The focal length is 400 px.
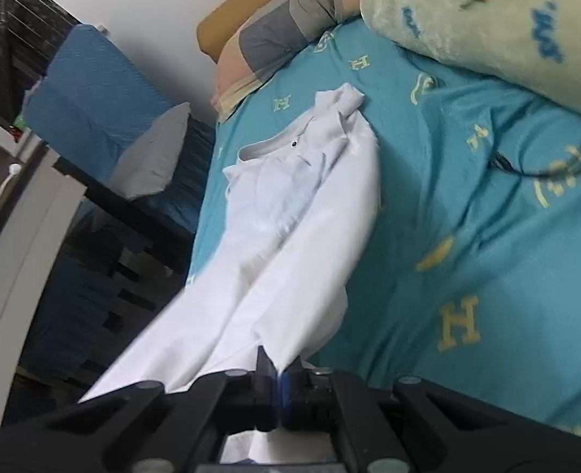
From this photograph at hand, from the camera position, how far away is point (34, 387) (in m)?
1.428

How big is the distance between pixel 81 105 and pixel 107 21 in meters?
0.352

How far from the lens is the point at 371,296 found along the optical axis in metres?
0.417

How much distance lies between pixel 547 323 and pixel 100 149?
1702 millimetres

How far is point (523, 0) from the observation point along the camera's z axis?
321mm

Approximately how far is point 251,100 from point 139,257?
4.179 feet

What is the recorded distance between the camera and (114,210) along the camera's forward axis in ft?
3.670

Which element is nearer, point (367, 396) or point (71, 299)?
point (367, 396)

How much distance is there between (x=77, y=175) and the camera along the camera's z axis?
1.024 metres

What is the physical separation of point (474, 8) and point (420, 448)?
1.586 feet

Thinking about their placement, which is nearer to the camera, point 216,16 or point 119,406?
point 119,406

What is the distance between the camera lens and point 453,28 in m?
0.430

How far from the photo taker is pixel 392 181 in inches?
20.31

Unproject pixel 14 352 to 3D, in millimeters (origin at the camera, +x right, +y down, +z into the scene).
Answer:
(-615, 252, 718)

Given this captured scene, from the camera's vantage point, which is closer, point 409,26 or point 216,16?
point 409,26

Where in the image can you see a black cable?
(503, 163)

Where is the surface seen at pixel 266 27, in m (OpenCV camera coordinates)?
(-0.057, -0.537, 0.936)

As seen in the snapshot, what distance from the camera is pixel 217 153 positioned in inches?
37.51
